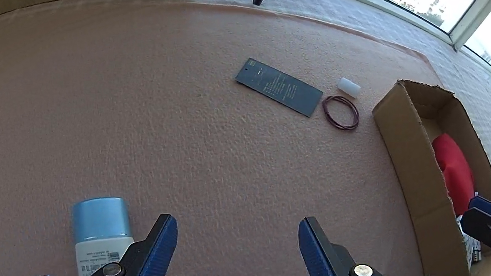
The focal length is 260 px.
Suppose the lotion tube and the dark card seen at column 278, row 86 were aligned directly in front of the lens, one behind the other. Which would hide the other, the lotion tube or the dark card seen at column 278, row 86? the lotion tube
From the camera's view, which of left or right makes the statement 'the lotion tube lies to the ___ of the dark card seen at column 278, row 86' true? left
Suppose the picture is mirrored left-to-right. Is the lotion tube then to the right or left of the dark card seen at column 278, row 86? right
